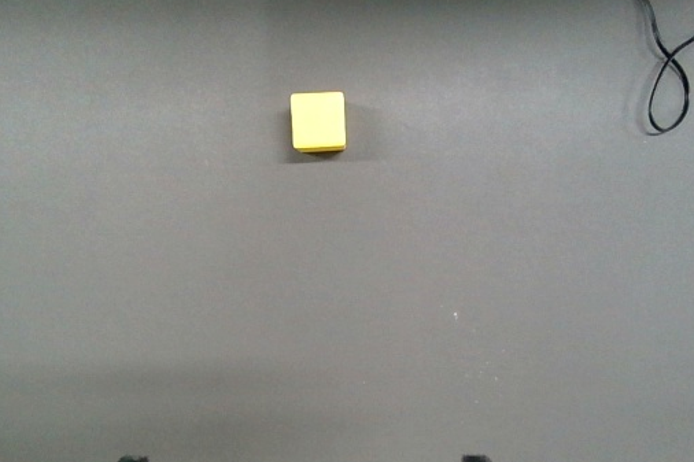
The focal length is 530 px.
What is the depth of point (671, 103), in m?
0.533
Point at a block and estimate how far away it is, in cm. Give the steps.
Position in the image: (318, 121)
Opposite edges: (317, 93), (319, 153)
Size in the image = sqrt((319 - 317)^2 + (153 - 93)^2) = 60 px
Actual size: about 5.5 cm
Depth = focal length * actual size / size in the image = 530 * 5.5 / 60 = 48.6 cm
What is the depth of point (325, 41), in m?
0.535
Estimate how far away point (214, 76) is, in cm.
54.3
